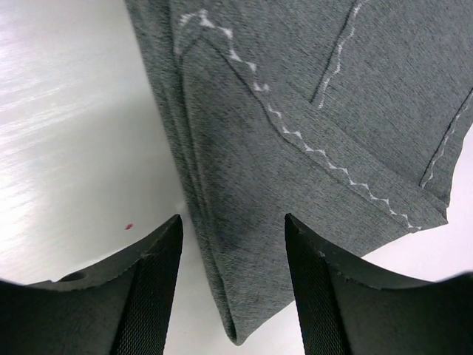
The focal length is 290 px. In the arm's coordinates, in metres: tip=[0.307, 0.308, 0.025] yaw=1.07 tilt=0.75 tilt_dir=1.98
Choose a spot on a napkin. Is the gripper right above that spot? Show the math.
Napkin: at (318, 141)
Where the gripper would land: (231, 218)
Error right in the picture: about 0.060 m
Error up in the picture: about 0.034 m
Picture right, in the arm's axes = (cos(yaw), sin(yaw)) = (cos(1.07), sin(1.07)) = (0.480, 0.877)
Picture up, in the arm's axes = (-sin(yaw), cos(yaw)) = (-0.877, 0.480)
Move = error right * picture right + error up * picture up = 0.060 * (0.480, 0.877) + 0.034 * (-0.877, 0.480) = (-0.001, 0.069) m
New position = tip + move = (0.307, 0.308) + (-0.001, 0.069) = (0.306, 0.377) m
Length of the move = sqrt((-0.001)^2 + 0.069^2) = 0.069 m
Lined up (within 0.02 m)? 0.069 >= 0.02, so no
